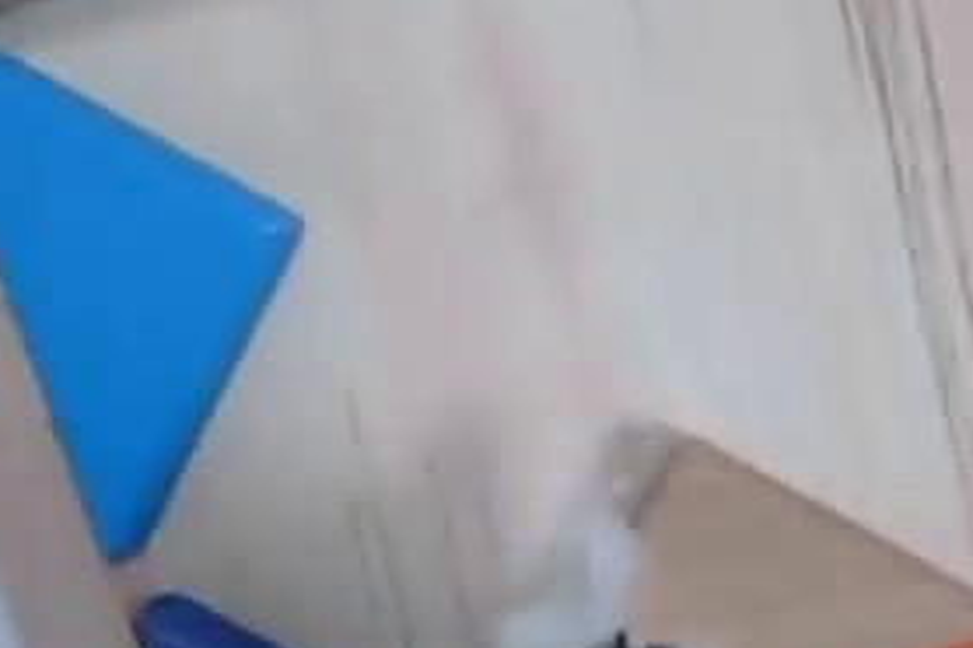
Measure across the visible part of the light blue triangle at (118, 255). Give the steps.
Actual span ≈ 2.2 cm
Opposite edges: (7, 297), (266, 200)
Span in the image = √((266 − 7)² + (297 − 200)²) = 277 px
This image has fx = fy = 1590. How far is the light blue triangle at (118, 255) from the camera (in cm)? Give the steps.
Depth = focal length × actual span ÷ span in the image = 1590 × 2.2 ÷ 277 = 12.6 cm
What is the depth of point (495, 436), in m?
0.133
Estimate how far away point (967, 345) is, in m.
0.131
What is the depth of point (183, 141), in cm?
12.8
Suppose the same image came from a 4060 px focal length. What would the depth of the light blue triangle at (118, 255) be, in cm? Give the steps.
Depth = focal length × actual span ÷ span in the image = 4060 × 2.2 ÷ 277 = 32.2 cm
